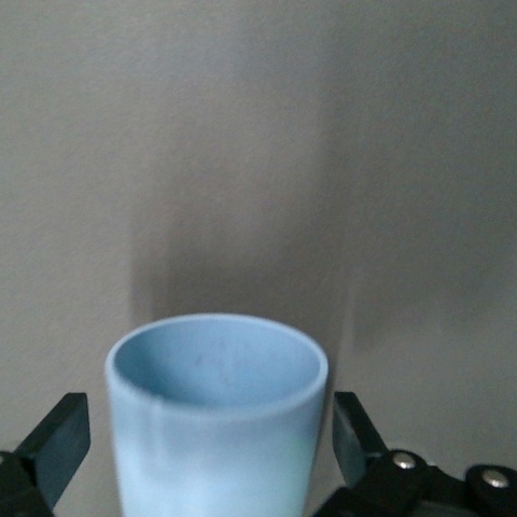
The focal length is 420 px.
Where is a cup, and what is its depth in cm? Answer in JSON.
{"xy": [217, 393], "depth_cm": 16.9}
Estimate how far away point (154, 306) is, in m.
0.192
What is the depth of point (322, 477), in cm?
19.9
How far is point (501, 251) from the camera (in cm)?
18.0
